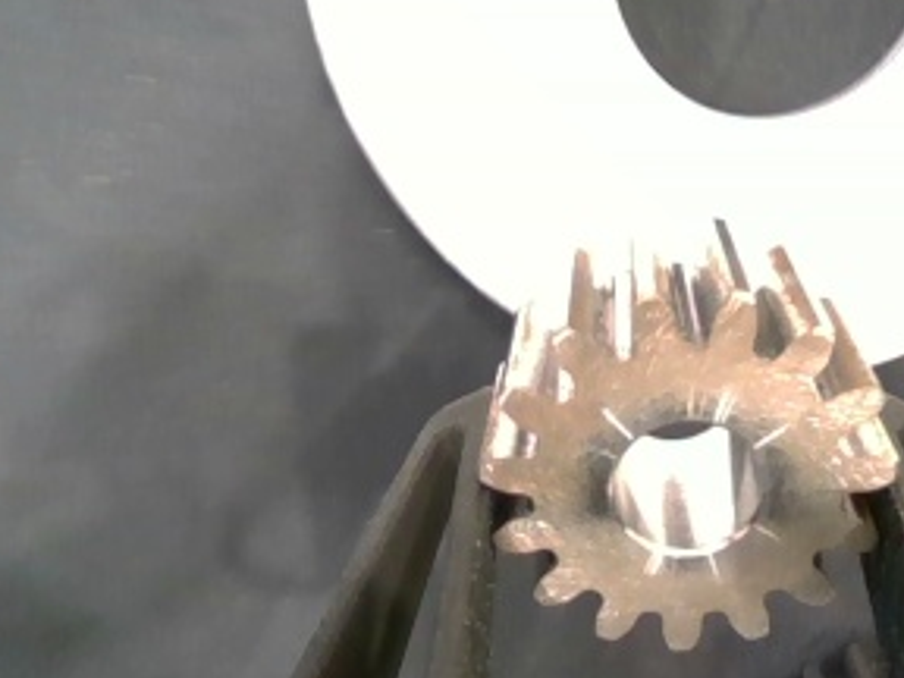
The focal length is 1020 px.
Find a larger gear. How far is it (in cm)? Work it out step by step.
Pixel: (663, 525)
Endpoints: (482, 476), (880, 407)
Apparent size = sqrt((880 - 482)^2 + (476 - 407)^2) = 404 px
Actual size ≈ 3.8 cm
Distance from the camera = focal length * actual size / apparent size = 1020 * 3.8 / 404 = 9.6 cm
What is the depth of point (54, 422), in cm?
18.6
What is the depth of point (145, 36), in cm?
15.7
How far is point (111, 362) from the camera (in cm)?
18.0
